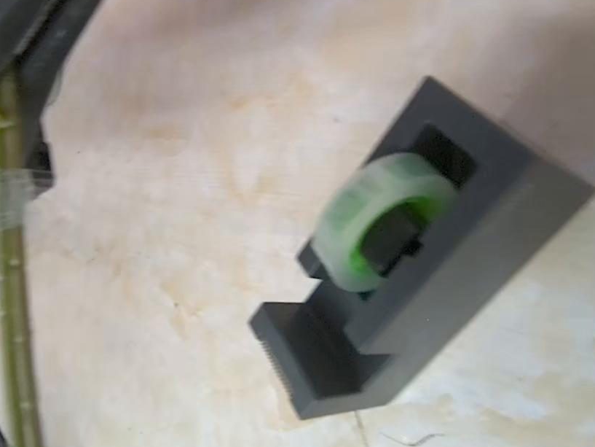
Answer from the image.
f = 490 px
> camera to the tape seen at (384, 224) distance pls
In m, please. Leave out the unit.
0.161
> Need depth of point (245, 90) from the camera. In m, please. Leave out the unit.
0.313
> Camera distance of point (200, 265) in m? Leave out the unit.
0.323
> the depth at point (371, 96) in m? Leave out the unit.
0.248
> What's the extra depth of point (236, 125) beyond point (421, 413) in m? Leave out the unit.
0.102
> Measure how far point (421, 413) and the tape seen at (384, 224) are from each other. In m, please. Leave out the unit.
0.092
